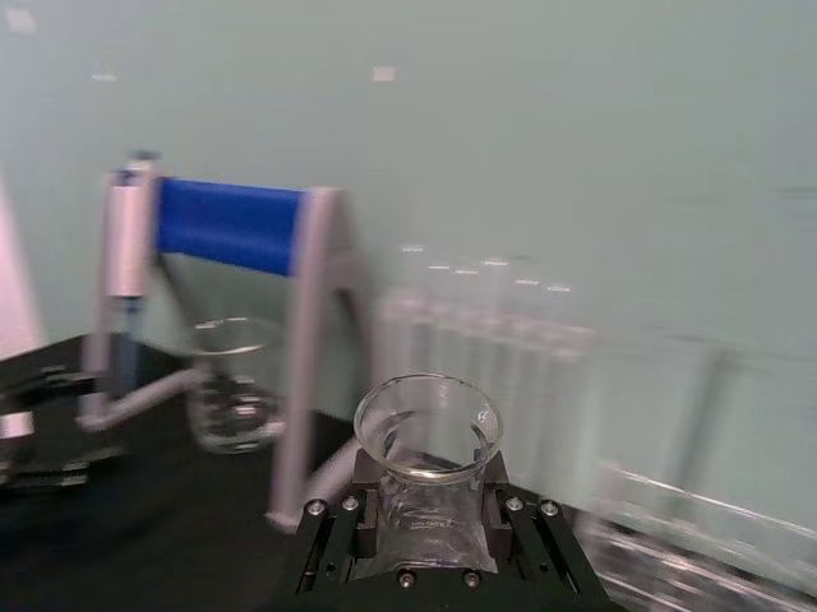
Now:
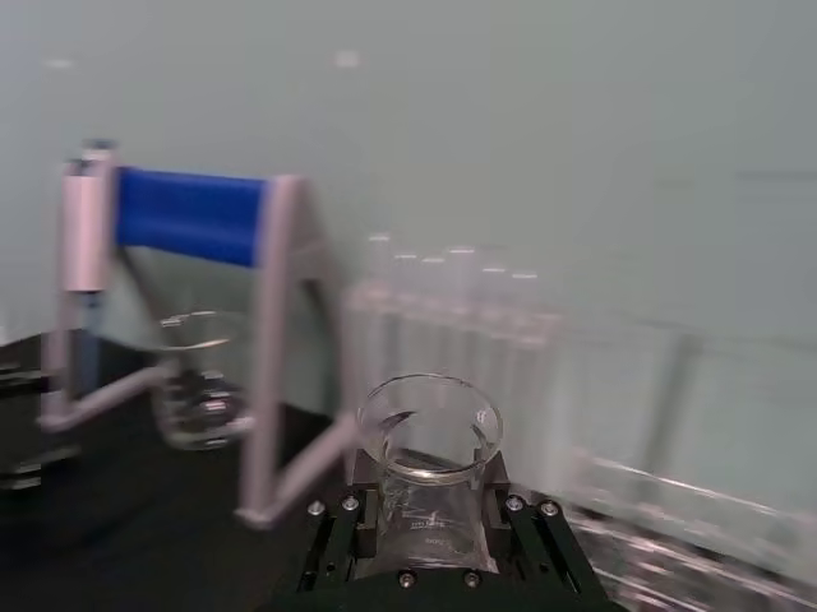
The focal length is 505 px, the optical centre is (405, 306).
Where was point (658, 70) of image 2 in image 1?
[695, 85]
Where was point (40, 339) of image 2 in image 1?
[81, 343]
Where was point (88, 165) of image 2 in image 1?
[132, 175]
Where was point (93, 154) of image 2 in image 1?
[137, 165]
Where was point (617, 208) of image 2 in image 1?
[651, 222]
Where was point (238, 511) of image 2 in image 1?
[269, 515]
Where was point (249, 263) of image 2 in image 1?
[284, 271]
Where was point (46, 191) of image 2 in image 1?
[87, 199]
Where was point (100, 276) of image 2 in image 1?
[140, 282]
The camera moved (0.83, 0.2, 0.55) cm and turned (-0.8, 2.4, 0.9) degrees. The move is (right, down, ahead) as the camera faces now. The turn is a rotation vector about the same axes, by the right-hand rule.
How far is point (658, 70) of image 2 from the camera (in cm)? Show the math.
Match in image 1: (695, 85)
Lens distortion: small
Corrected for the turn = (695, 85) rotated by (0.8, -2.4, -0.9) degrees = (666, 77)
Parallax in x = 666 - 658 = 8 px, too small to triangulate
Depth by eye ~ 30.8 cm
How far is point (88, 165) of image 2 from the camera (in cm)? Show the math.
Match in image 1: (132, 175)
Lens distortion: small
Corrected for the turn = (132, 175) rotated by (0.8, -2.4, -0.9) degrees = (101, 169)
Parallax in x = 101 - 88 = 13 px
Pixels from centre = 101 - 405 = -304 px
Depth = (focal length * move right - pixels from centre * move ahead) / parallax = (505 * 0.83 - (-304) * 0.55) / 13 = (419.15 - (-167.2)) / 13 = 586.35 / 13 = 45.1 cm
